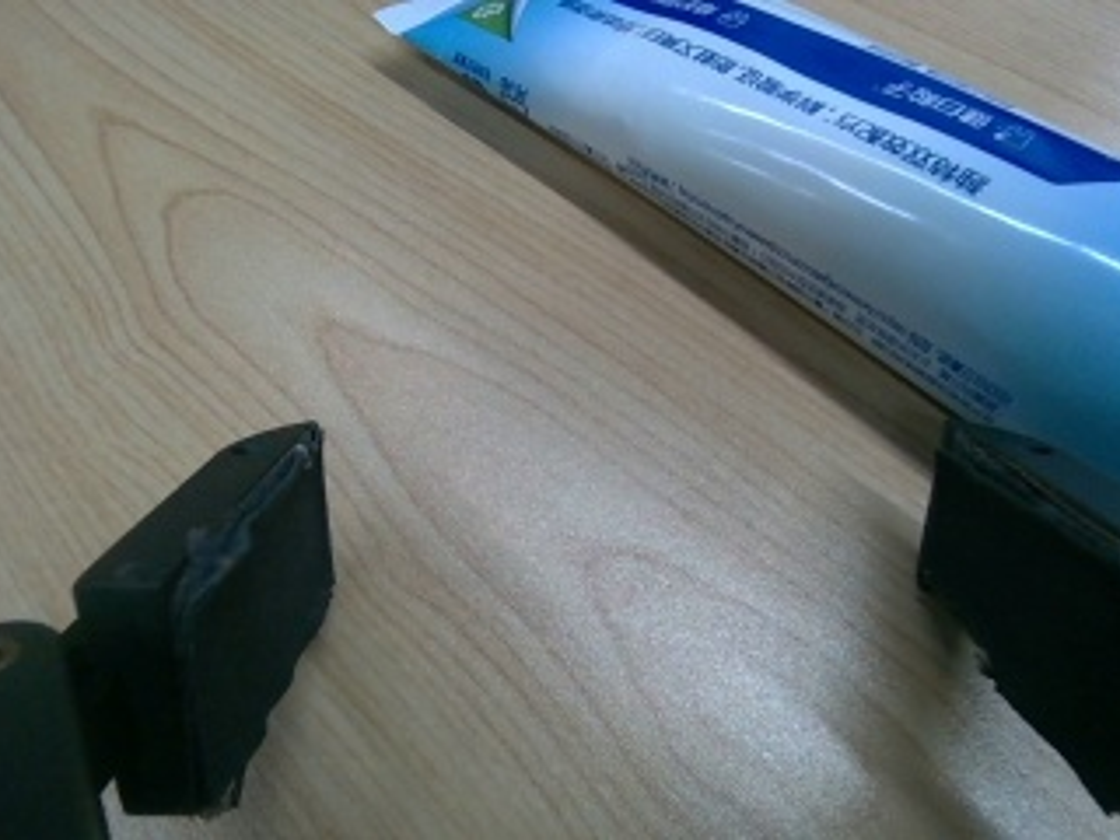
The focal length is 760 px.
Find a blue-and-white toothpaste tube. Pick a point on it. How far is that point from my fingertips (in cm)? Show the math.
Where the fingertips would meet: at (618, 463), depth ≈ 11.2 cm
Blue-and-white toothpaste tube: at (1062, 288), depth ≈ 8.9 cm
Ahead = object depth − fingertip depth = 8.9 − 11.2 = -2.3 cm
Right of the fingertips ≈ 5.1 cm
Down from the fingertips ≈ -2.2 cm
Total distance = √(ahead² + right² + down²) = √((-2.3)² + 5.1² + (-2.2)²) = 6.0 cm
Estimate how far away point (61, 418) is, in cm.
11.6
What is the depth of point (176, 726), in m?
0.061
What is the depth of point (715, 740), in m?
0.093
